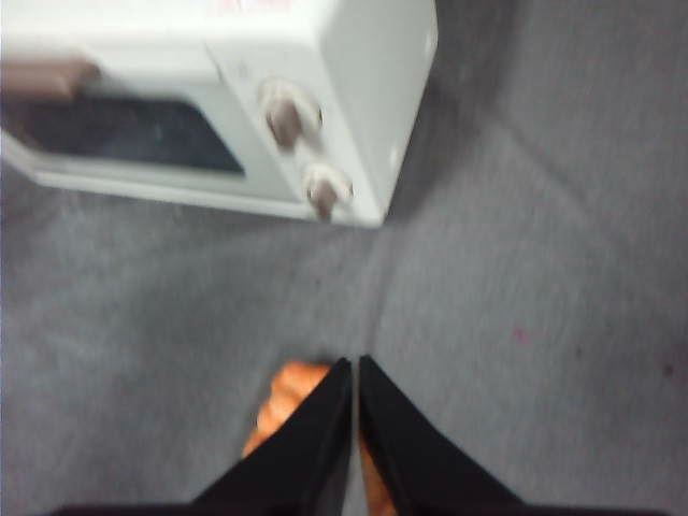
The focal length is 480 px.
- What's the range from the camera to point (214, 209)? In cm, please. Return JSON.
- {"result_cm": 45.3}
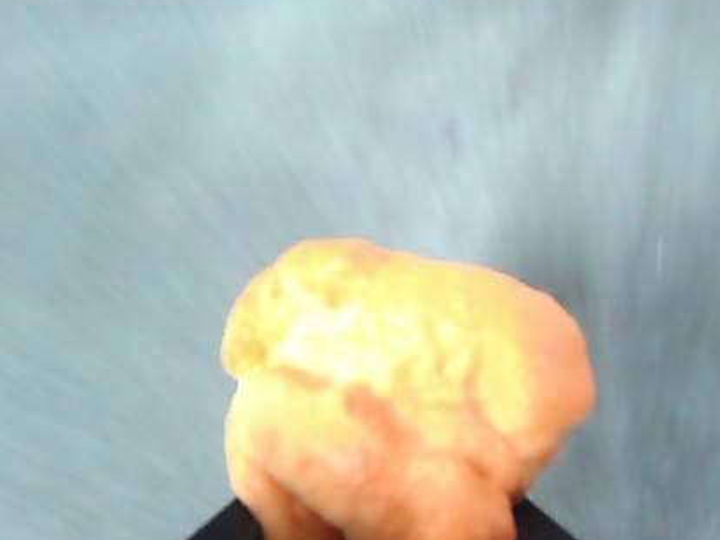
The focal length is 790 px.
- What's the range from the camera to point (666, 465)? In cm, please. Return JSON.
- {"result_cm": 19.3}
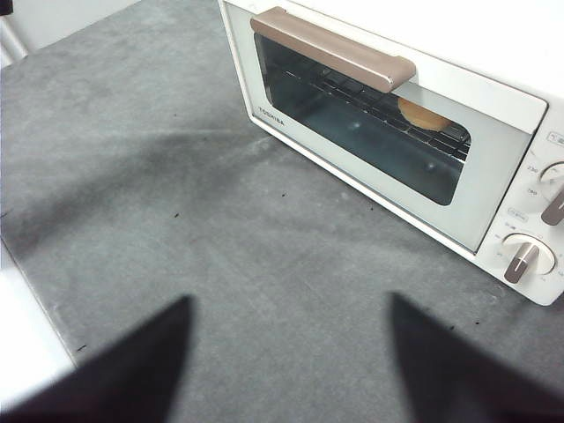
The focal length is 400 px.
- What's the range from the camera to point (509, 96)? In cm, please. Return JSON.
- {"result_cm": 22.2}
